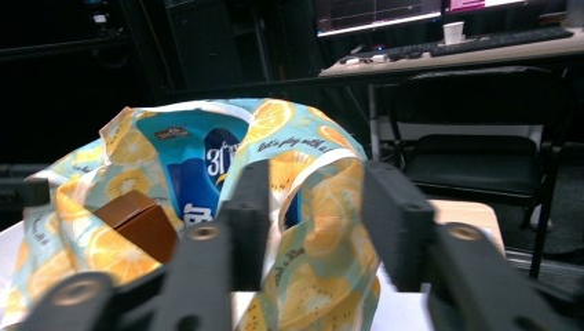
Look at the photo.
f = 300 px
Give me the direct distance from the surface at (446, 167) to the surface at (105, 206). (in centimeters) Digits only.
101.0
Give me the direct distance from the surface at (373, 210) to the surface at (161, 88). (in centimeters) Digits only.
164.6
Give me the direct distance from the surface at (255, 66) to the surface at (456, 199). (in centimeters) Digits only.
165.1
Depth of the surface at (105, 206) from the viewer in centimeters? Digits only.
25.1
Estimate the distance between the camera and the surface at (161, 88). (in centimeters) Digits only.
153.0
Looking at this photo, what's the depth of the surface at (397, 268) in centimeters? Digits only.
7.8
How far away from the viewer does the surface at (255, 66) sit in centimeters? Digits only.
215.2
